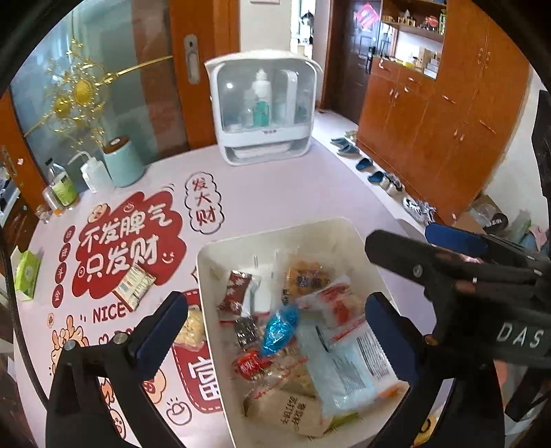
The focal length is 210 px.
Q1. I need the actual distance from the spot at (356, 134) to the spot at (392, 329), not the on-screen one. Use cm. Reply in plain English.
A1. ~232.1 centimeters

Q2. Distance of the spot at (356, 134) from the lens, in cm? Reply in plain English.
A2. Maybe 194.9 centimeters.

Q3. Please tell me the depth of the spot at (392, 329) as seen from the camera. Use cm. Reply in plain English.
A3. Depth: 7.2 centimeters.

